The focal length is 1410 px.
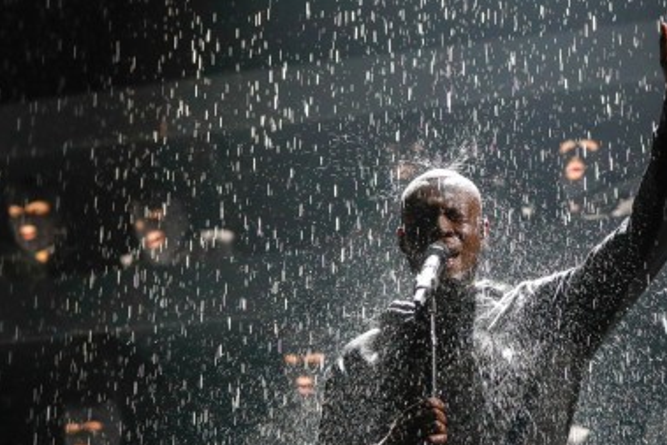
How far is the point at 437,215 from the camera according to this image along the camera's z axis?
335cm

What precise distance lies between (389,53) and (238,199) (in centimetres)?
173

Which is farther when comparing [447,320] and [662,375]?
[662,375]

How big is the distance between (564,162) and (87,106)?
14.7ft

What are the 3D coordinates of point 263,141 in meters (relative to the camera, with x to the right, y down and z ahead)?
(-0.56, -0.65, 11.35)

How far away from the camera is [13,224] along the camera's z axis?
1138 cm

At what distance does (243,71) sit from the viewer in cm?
1121

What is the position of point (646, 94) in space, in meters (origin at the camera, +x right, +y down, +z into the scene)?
(2.29, -0.94, 10.29)

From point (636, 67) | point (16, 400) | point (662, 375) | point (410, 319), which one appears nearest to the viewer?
point (410, 319)

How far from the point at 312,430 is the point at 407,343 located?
222 inches

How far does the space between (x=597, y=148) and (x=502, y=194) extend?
724 mm

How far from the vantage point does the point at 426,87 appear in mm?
10561

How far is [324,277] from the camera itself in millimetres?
10182

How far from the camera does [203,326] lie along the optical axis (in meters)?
10.8

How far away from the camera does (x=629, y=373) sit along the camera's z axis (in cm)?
855

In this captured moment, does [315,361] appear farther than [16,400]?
No

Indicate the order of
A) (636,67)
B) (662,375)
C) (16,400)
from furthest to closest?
(16,400)
(636,67)
(662,375)

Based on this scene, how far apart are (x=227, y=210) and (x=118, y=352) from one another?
4.80ft

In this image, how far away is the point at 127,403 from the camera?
10959mm

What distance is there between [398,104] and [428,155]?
45 centimetres

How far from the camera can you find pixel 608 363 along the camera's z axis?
8439 millimetres

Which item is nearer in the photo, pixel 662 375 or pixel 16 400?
pixel 662 375

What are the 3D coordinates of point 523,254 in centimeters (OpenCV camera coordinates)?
(120, 20, 891)
